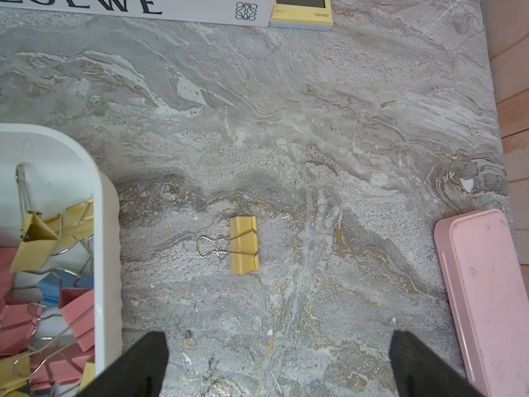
Select the object farther from the gripper's fingertips: the pink binder clip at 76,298 or the box at 231,2.
Answer:
The box
Which horizontal direction in the frame leads the box at 231,2 to the pink case at 506,369?
Answer:
Right
The pink case at 506,369 is the goal: which vertical direction on screen gets the box at 231,2 there?
Answer:
Down
The pink binder clip is the target. Does the pink case at 506,369 need to go farther from the camera or closer to it to reach it? Answer with one word.
Answer:
Closer
